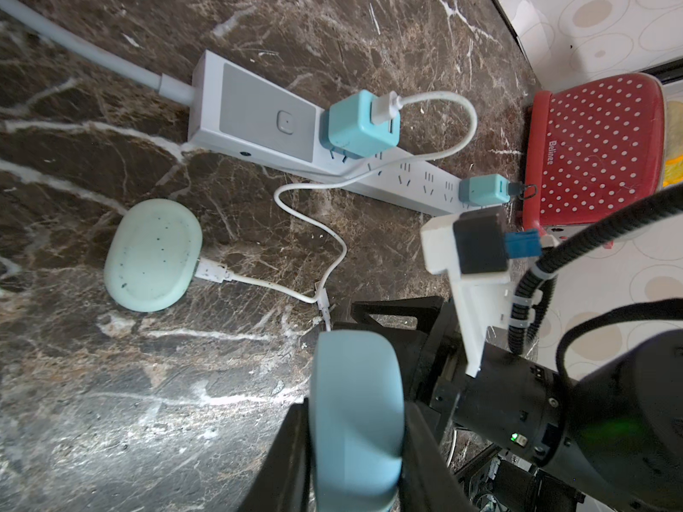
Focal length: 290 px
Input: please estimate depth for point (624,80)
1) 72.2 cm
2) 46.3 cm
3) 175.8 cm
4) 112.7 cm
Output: 2)
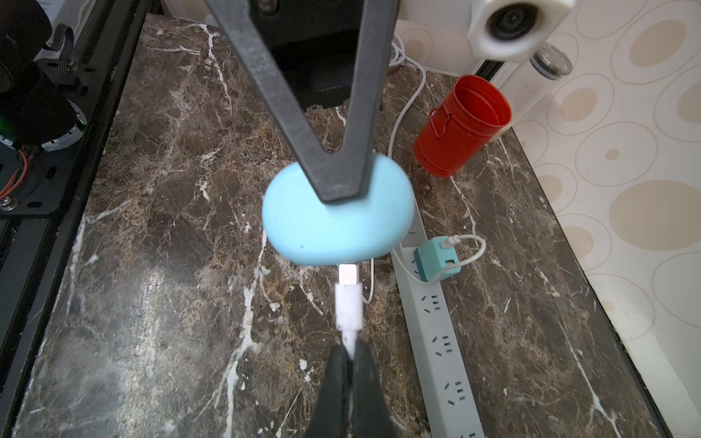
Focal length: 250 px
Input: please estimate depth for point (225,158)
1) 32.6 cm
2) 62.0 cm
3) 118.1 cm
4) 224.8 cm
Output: 1)
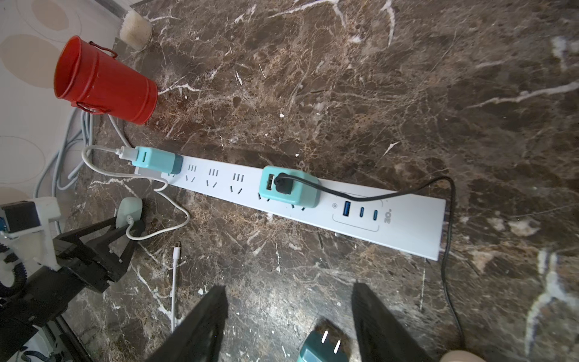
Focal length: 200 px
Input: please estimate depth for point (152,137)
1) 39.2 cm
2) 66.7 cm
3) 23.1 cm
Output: 1)
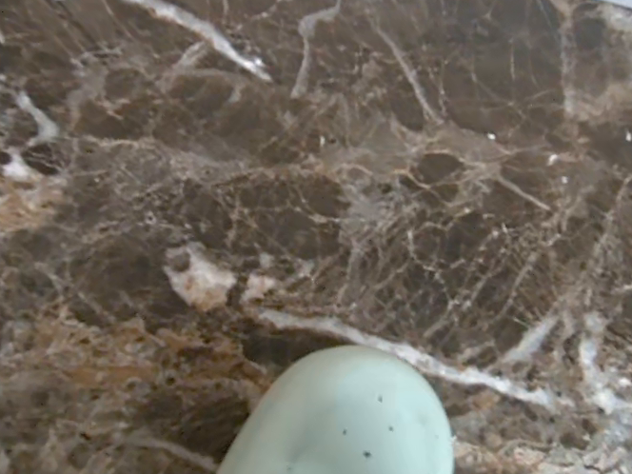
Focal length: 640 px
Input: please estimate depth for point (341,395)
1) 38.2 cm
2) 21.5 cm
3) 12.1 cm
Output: 3)
